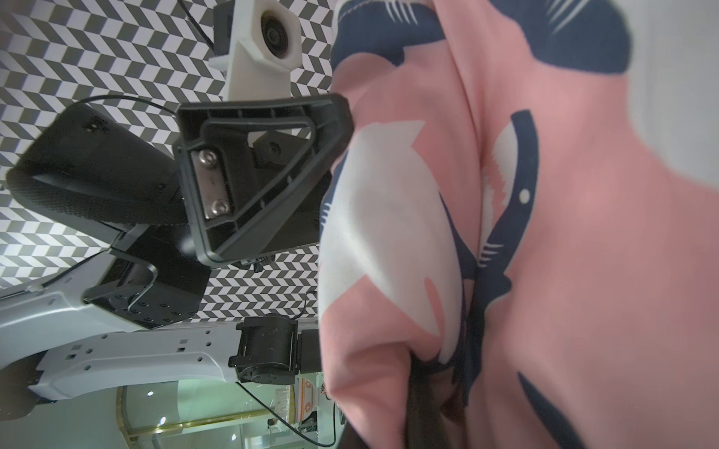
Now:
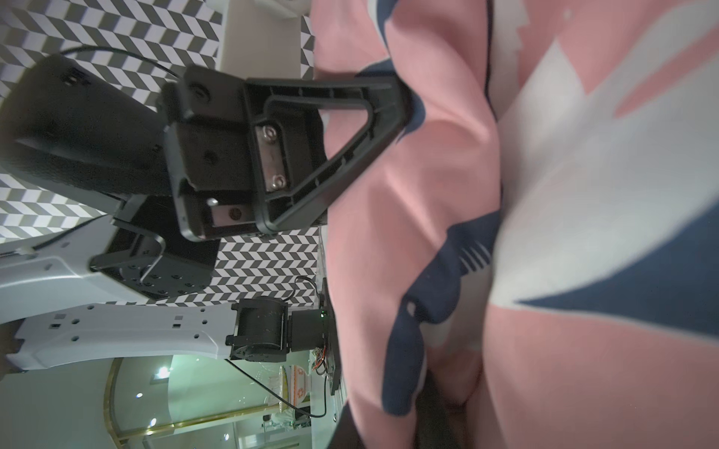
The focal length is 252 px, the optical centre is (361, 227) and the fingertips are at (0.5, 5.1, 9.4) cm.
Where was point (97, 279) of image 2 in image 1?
[91, 310]
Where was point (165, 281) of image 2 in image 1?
[152, 310]
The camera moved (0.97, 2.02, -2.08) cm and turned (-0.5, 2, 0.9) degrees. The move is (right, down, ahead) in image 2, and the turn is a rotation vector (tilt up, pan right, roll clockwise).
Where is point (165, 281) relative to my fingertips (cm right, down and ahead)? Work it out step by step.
In image 1: (152, 310)
Lens distortion: small
Corrected for the turn = (152, 310) rotated by (0.5, -2, -0.9) degrees = (139, 313)
Shift in y = 313 - 281 = 32 px
Pixels from centre = 313 - 227 = 86 px
Depth = (focal length * move down - pixels from centre * move ahead) / shift = (252 * 2.02 - 86 * (-2.08)) / 32 = (509.04 - (-178.88)) / 32 = 687.92 / 32 = 21.5 cm
Right of the camera: about -16.8 cm
Down from the camera: about 4.3 cm
From the fingertips = (right, down, depth) - fingertips = (-16.8, 4.3, 21.5) - (0.5, 5.1, 9.4) = (-17.3, -0.8, 12.1) cm
Is that point where the fingertips would close? no
